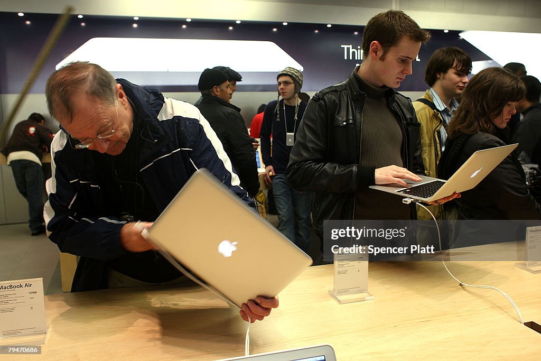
> Would you mind estimating how wide the price card stand at [351, 278] is?
(A) 1.3ft
(B) 0.3ft
(C) 0.6ft
B
> Can u tell how long the silver macbook air laptop at [225, 242] is
(A) 6.7ft
(B) 3.6ft
(C) 1.1ft
(D) 2.0ft
C
> Which is the far one, the price card stand at [351, 278] or the silver macbook air laptop at [225, 242]?
(A) the price card stand
(B) the silver macbook air laptop
A
> how far between the price card stand at [351, 278] and the silver macbook air laptop at [225, 242]
(A) 1.8ft
(B) 0.9ft
(C) 1.3ft
A
